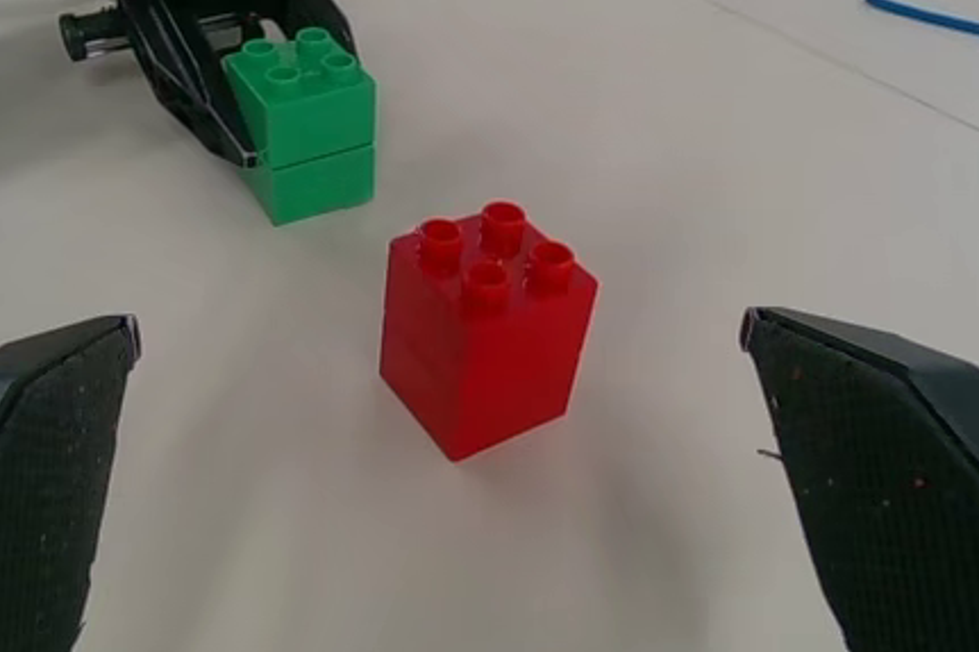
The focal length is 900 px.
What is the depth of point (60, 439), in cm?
8.0
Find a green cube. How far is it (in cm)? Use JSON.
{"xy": [305, 94], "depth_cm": 23.7}
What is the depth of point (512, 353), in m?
0.177
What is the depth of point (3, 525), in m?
0.068
